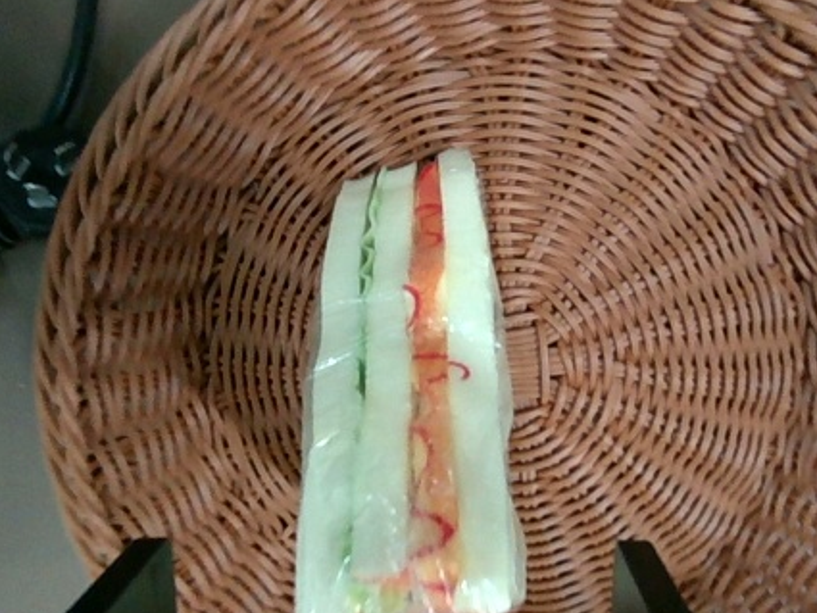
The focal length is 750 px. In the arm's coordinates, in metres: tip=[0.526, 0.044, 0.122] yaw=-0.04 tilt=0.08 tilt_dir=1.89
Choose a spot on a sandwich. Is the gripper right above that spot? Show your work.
Sandwich: pixel (408, 427)
Going straight down, the gripper lands at: (400, 548)
Gap right in the picture ≈ 0.000 m
Gap up in the picture ≈ 0.022 m
Picture right, in the arm's axes = (cos(yaw), sin(yaw)) = (cos(-0.04), sin(-0.04)) = (0.999, -0.040)
Picture up, in the arm's axes = (-sin(yaw), cos(yaw)) = (0.040, 0.999)
Move = gap right × picture right + gap up × picture up = 0.000 × (0.999, -0.040) + 0.022 × (0.040, 0.999) = (0.001, 0.022) m
New position = tip + move = (0.526, 0.044) + (0.001, 0.022) = (0.527, 0.066) m
Distance to move = √(0.001² + 0.022²) = 0.022 m
Lined up (within 0.02 m)? 0.022 ≥ 0.02, so no
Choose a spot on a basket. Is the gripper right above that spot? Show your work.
Basket: pixel (758, 225)
Going straight down, the gripper lands at: (400, 548)
Gap right in the picture ≈ 0.117 m
Gap up in the picture ≈ 0.073 m
Picture right, in the arm's axes = (cos(yaw), sin(yaw)) = (cos(-0.04), sin(-0.04)) = (0.999, -0.040)
Picture up, in the arm's axes = (-sin(yaw), cos(yaw)) = (0.040, 0.999)
Move = gap right × picture right + gap up × picture up = 0.117 × (0.999, -0.040) + 0.073 × (0.040, 0.999) = (0.120, 0.068) m
New position = tip + move = (0.526, 0.044) + (0.120, 0.068) = (0.646, 0.112) m
Distance to move = √(0.120² + 0.068²) = 0.138 m
Lined up (within 0.02 m)? 0.138 ≥ 0.02, so no
